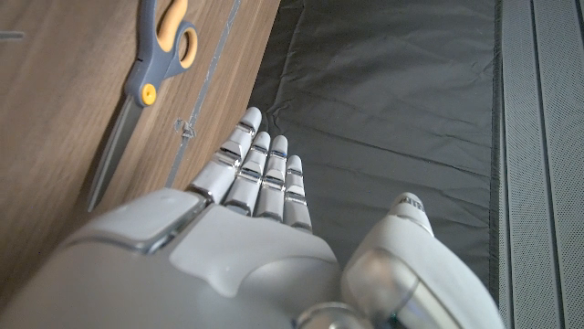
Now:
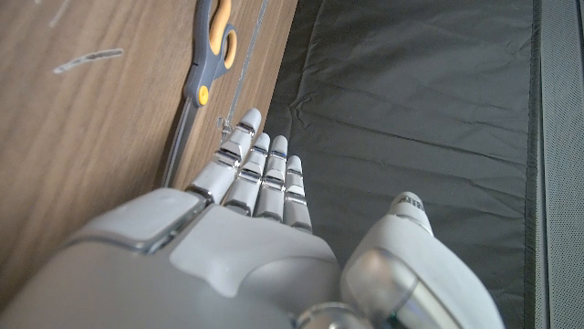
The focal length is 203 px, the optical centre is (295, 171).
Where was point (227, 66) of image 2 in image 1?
[185, 65]
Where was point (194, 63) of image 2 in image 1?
[139, 59]
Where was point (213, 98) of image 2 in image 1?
[168, 98]
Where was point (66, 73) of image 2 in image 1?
out of view
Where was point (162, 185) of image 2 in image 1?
[92, 192]
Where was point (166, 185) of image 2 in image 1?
[96, 191]
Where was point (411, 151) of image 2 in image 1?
[386, 161]
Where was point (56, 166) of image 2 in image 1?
out of view
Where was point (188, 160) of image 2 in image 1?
[133, 164]
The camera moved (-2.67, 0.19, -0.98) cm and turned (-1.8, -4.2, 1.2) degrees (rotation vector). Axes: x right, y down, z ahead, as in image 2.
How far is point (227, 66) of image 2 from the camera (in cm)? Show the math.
In image 1: (185, 65)
Lens distortion: small, but non-square pixels can throw off triangulation
Estimated depth ≈ 23.8 cm
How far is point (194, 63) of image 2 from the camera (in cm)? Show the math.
In image 1: (139, 59)
Lens distortion: small, but non-square pixels can throw off triangulation
Estimated depth ≈ 18.5 cm
